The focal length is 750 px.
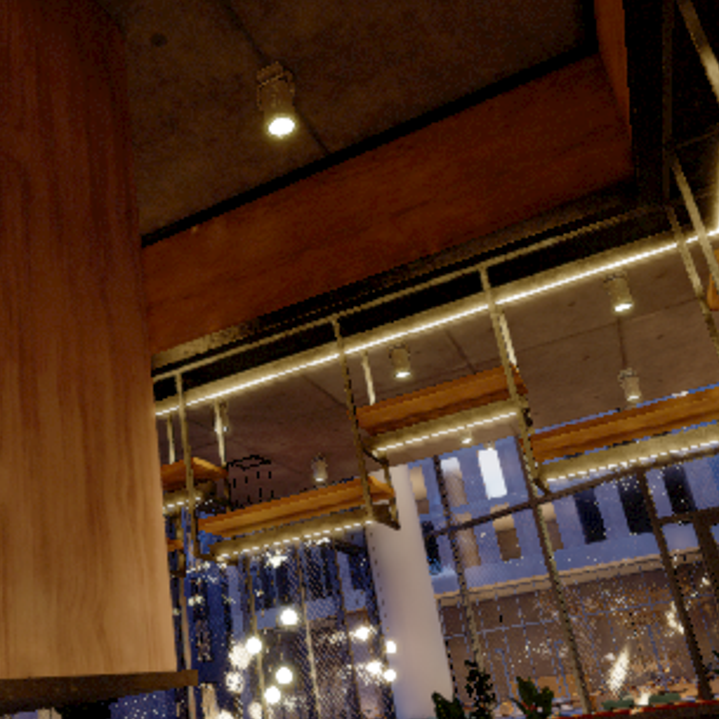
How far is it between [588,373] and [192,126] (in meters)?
6.17

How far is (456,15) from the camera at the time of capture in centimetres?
405

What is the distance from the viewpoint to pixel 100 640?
2.16 meters

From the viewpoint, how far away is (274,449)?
31.8ft

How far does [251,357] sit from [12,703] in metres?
3.06

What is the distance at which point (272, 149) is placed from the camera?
4638 mm

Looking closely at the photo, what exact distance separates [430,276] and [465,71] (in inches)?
44.5

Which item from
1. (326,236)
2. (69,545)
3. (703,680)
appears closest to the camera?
(69,545)

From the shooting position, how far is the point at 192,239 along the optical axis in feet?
16.5

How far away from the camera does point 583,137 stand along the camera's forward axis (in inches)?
169

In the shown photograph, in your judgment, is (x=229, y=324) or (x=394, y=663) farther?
(x=394, y=663)

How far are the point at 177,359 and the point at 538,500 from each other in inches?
473

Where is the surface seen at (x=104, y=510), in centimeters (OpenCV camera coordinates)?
(-85, 51, 238)

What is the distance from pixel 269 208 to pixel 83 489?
291 cm

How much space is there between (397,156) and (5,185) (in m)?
2.68

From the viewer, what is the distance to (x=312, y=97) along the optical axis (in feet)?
14.2

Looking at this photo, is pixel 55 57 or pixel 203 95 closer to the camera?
pixel 55 57

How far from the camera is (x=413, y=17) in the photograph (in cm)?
401

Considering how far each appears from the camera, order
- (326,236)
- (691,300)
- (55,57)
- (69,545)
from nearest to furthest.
(69,545)
(55,57)
(326,236)
(691,300)

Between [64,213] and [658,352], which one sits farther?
[658,352]

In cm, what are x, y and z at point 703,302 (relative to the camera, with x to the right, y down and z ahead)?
(158, -24, 379)

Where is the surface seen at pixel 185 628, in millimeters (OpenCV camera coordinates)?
(-2325, 3564, 9437)

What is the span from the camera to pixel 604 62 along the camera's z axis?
432 cm
